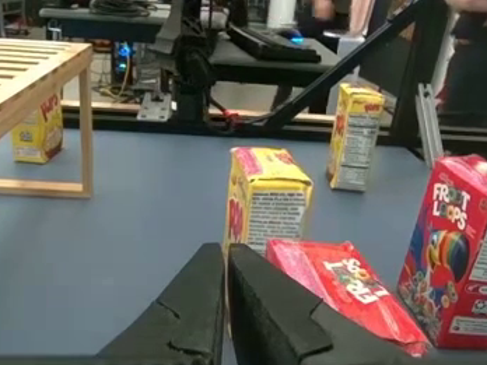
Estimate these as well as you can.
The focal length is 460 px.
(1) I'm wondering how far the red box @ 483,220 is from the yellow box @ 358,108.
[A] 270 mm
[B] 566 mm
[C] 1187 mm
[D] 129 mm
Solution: [A]
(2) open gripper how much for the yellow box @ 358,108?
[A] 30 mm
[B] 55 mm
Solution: [B]
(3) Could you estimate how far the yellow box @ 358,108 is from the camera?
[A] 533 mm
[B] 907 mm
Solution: [A]
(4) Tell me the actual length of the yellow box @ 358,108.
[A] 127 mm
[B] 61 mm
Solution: [A]
